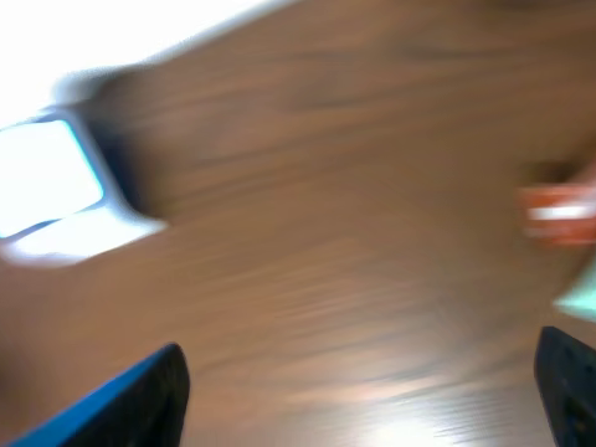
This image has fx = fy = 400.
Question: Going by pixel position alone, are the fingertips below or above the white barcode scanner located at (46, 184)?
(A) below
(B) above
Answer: (A) below

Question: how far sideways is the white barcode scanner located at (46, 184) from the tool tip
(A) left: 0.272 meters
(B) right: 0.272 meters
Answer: (A) left: 0.272 meters

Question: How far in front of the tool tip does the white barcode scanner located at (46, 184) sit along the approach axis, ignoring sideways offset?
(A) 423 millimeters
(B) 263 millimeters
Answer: (B) 263 millimeters

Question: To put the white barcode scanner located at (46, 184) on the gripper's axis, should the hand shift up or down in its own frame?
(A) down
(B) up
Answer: (A) down

